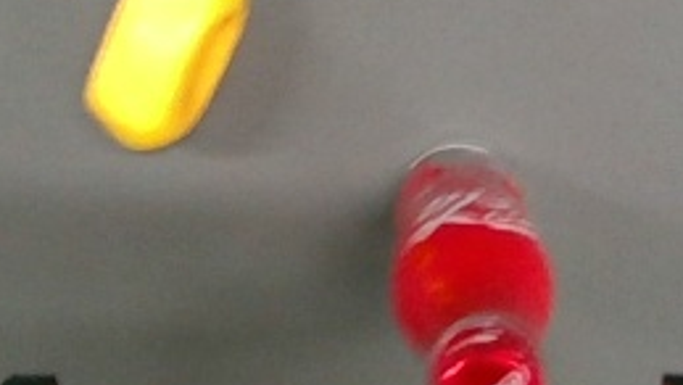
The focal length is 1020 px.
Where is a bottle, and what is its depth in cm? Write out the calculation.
Position in the image: (473, 275)
Edge pixels: (393, 293), (551, 303)
Apparent size = √((551 - 393)² + (303 - 293)²) = 158 px
Real size ≈ 4.6 cm
Depth = focal length × real size / apparent size = 1020 × 4.6 / 158 = 29.7 cm
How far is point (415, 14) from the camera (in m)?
0.414
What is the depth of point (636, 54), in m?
0.418
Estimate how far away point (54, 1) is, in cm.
40.9
